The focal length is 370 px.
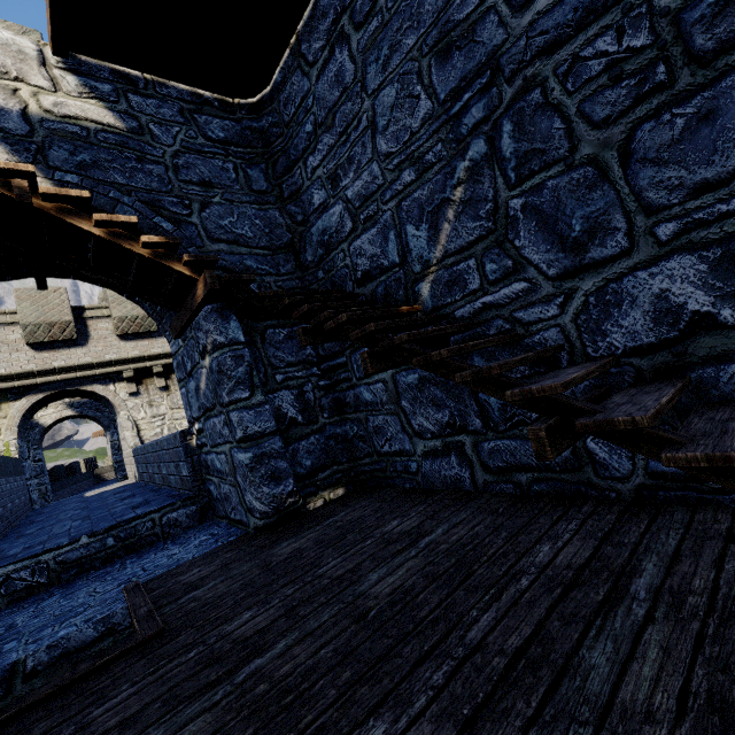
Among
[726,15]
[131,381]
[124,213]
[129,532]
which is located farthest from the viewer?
[131,381]

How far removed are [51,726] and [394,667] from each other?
6.51 feet

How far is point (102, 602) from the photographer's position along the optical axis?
369 centimetres

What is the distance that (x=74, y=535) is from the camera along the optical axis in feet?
17.1

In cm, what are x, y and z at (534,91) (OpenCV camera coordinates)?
(125, -207, 275)

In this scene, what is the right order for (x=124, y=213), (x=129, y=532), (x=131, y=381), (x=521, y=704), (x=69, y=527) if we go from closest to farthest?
(x=521, y=704) → (x=124, y=213) → (x=129, y=532) → (x=69, y=527) → (x=131, y=381)

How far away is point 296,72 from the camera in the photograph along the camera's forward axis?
483cm

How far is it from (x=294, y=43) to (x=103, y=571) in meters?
7.19

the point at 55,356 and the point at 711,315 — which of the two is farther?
the point at 55,356

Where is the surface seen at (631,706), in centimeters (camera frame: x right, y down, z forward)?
(93, 120, 130)

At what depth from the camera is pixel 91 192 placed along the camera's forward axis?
397 centimetres

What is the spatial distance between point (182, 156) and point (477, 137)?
3.79 metres

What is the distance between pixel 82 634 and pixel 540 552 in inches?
155

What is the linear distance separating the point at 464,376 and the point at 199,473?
16.4 ft

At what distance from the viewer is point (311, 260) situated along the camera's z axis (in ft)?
17.3

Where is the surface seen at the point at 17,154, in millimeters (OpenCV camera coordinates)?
(-3544, -2159, 3725)

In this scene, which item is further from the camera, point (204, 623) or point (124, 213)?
point (124, 213)

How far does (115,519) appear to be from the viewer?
5582mm

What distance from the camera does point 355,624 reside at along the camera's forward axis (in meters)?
2.19

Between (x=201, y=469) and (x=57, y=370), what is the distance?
1047cm

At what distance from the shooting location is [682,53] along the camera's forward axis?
6.99 feet

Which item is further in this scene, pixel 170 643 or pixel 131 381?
pixel 131 381

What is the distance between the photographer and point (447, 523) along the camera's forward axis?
127 inches
